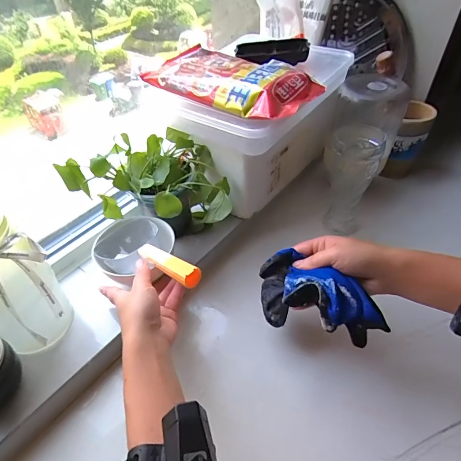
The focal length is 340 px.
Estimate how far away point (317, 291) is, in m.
0.364
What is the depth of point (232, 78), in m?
0.443
